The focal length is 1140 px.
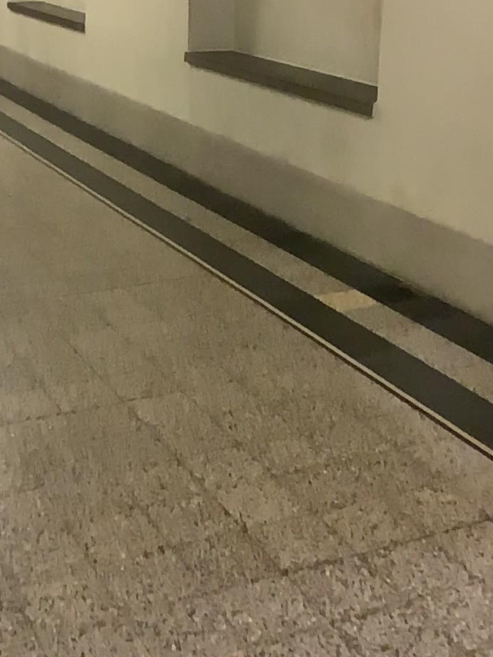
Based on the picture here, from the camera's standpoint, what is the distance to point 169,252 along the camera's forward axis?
4973mm

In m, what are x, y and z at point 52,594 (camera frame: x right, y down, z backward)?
(-0.44, 0.59, -2.59)

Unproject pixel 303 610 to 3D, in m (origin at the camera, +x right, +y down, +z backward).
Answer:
(0.12, 0.61, -2.58)

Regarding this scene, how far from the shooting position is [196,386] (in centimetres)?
367

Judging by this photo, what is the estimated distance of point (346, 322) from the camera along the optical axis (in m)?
4.27

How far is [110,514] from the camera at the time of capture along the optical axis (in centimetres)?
291

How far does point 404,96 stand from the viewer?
4.56 metres

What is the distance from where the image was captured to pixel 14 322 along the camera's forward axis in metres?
4.11

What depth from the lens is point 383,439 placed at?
337 centimetres

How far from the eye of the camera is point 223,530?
2.87m

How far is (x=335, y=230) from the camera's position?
5.03 metres
